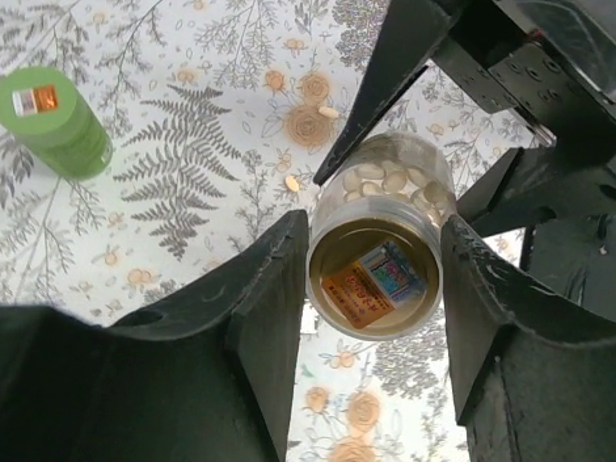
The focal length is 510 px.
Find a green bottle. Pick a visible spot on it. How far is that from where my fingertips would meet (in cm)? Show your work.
Where the fingertips would meet: at (372, 223), depth ~ 14.9 cm
Green bottle: at (38, 103), depth ~ 33.1 cm
Ahead = object depth - fingertip depth = 33.1 - 14.9 = 18.2 cm
Right of the fingertips ~ -22.1 cm
Down from the fingertips ~ -5.5 cm
Straight-line distance = sqrt(ahead**2 + right**2 + down**2) = sqrt(18.2**2 + (-22.1)**2 + (-5.5)**2) = 29.2 cm
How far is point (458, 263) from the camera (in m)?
0.106
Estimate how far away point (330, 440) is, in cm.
40.3
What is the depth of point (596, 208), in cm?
16.5
